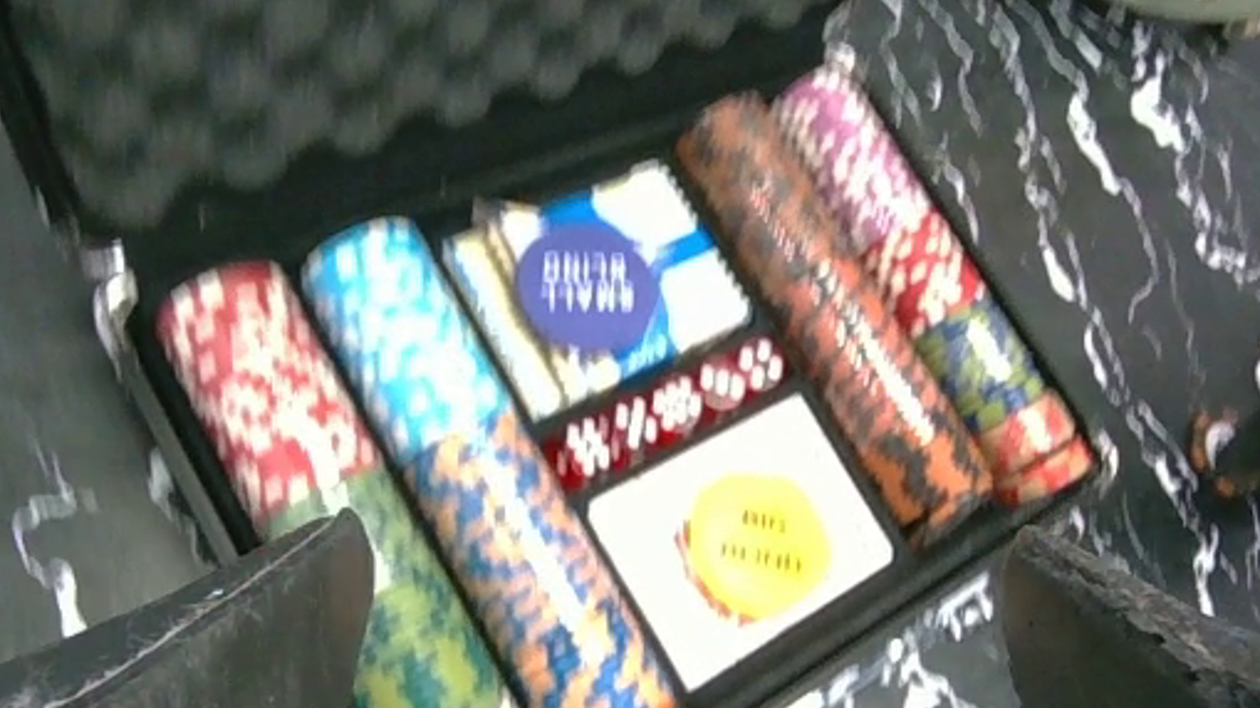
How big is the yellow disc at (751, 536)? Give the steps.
Real size ~ 4.8 cm
Endpoints: (722, 478), (789, 611)
Apparent size = sqrt((789 - 722)**2 + (611 - 478)**2) = 149 px
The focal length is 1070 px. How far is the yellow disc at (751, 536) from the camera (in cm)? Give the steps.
Distance from the camera = focal length * real size / apparent size = 1070 * 4.8 / 149 = 34.5 cm
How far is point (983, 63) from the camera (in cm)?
51.3
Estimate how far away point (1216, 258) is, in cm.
52.7
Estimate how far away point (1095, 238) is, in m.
0.501
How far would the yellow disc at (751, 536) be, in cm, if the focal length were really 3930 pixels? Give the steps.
Distance from the camera = focal length * real size / apparent size = 3930 * 4.8 / 149 = 126.6 cm
